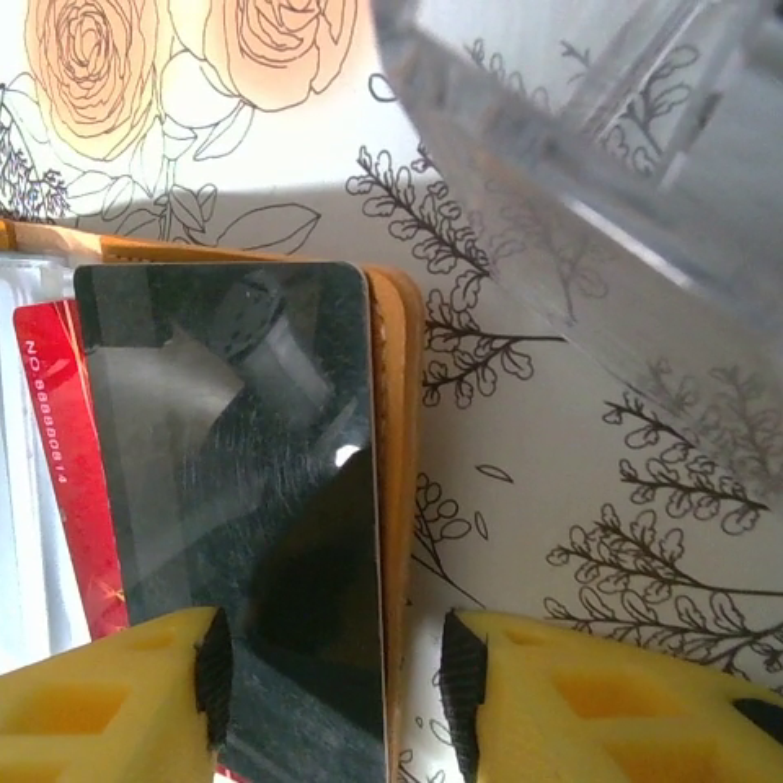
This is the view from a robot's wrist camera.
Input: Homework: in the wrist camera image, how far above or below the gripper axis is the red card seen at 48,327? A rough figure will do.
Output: The gripper's vertical error to the red card seen at 48,327, expressed in its own frame, is 4 cm up.
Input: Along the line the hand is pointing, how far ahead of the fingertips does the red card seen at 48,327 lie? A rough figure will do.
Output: Ignoring sideways offset, the red card seen at 48,327 is ahead of the fingertips along the gripper's axis by 3 cm.
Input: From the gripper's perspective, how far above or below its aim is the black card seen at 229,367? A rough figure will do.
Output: For the arm to point straight at the black card seen at 229,367, its up/down shift in the gripper's own frame is 4 cm up.
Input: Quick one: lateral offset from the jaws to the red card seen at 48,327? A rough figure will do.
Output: The lateral shift required before the jaws line up with the red card seen at 48,327 is 5 cm left.
